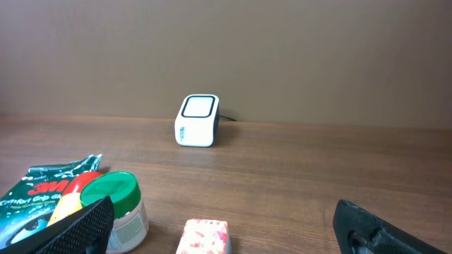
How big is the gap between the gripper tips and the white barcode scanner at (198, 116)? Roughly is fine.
43 cm

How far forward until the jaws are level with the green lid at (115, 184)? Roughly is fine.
15 cm

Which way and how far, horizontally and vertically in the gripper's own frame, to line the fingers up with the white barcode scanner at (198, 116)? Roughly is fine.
left 6 cm / down 13 cm

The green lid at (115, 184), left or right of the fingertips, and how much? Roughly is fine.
left 13 cm

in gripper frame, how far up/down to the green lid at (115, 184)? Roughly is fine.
down 11 cm

